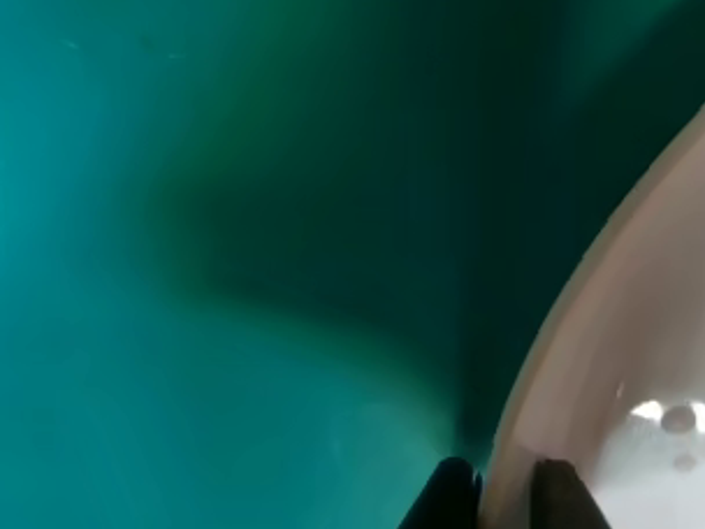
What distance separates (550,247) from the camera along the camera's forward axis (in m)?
0.085

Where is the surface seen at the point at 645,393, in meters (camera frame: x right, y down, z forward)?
(0.036, 0.016, 0.090)

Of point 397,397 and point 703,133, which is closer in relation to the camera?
point 703,133

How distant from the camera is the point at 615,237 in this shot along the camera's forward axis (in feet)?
0.274

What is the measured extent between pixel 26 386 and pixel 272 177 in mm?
48

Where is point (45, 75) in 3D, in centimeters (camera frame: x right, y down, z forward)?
(-3.4, -2.1, 9.1)

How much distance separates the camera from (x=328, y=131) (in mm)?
86

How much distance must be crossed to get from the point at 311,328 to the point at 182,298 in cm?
1.7

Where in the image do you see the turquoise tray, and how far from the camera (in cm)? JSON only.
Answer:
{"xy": [35, 161], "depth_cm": 9.6}

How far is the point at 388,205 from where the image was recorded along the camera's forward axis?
88 mm

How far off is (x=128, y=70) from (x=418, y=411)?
54mm

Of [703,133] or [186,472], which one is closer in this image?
[703,133]

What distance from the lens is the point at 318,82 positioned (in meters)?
0.084

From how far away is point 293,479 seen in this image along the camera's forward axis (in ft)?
0.362

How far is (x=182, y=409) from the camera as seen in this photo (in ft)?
0.357

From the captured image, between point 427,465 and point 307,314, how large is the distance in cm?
2.7

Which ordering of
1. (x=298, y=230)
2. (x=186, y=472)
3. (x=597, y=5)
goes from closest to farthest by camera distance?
(x=597, y=5) → (x=298, y=230) → (x=186, y=472)

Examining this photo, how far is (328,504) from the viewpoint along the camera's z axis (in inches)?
4.37
